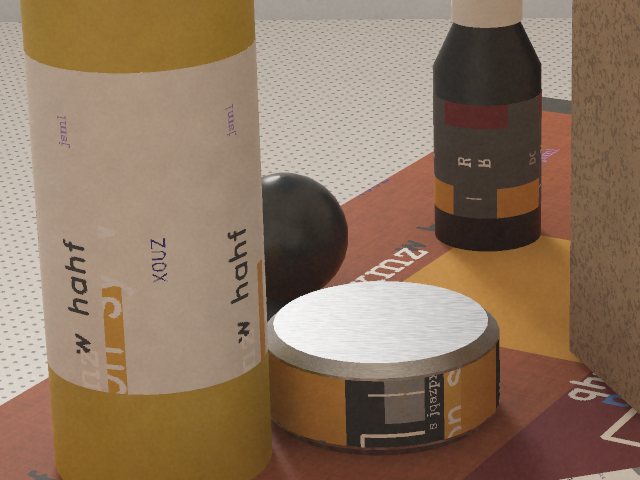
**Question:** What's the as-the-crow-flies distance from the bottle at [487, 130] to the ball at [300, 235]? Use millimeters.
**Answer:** Looks like 106 millimeters.

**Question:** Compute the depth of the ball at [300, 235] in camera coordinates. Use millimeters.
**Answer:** About 917 millimeters.

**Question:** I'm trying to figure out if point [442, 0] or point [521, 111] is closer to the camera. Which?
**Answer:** Point [521, 111].

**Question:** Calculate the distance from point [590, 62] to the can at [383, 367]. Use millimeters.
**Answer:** My estimate is 134 millimeters.

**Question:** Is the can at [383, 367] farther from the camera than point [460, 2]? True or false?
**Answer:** False.

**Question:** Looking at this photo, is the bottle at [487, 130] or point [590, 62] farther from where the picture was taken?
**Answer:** That would be the bottle at [487, 130].

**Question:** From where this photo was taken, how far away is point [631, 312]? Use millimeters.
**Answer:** I'd estimate 820 millimeters.

